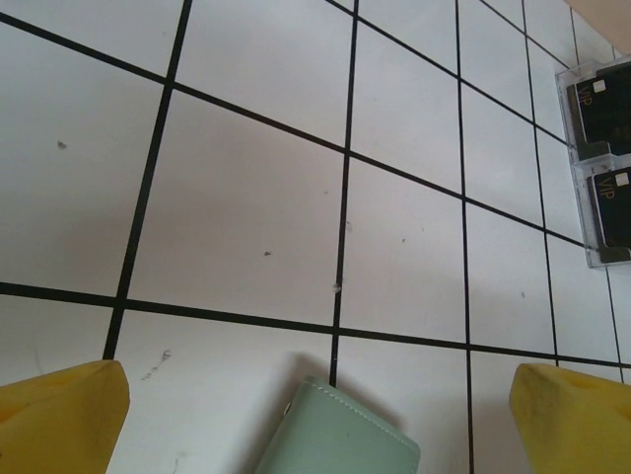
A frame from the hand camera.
**Question:** Depth check: which is nearer the camera, the spot at 360,201 or the spot at 44,176?
**Answer:** spot at 44,176

**Question:** Need depth of the spot at 388,97 from the camera. In cm, please. Round it. Number only.
**Answer:** 25

**Question:** distance from camera to the spot at 264,68 in cm? Round it. Number only.
**Answer:** 21

**Question:** Could you estimate how far the spot at 316,152 is from the camera in cm? Round it. Number only.
**Answer:** 21

**Question:** the spot at 437,362 further than 34 centimetres from cam
Reply YES or NO.
**Answer:** NO

**Question:** What's the z-distance of the spot at 278,435 from the camera in cm? Round it. Number only.
**Answer:** 16

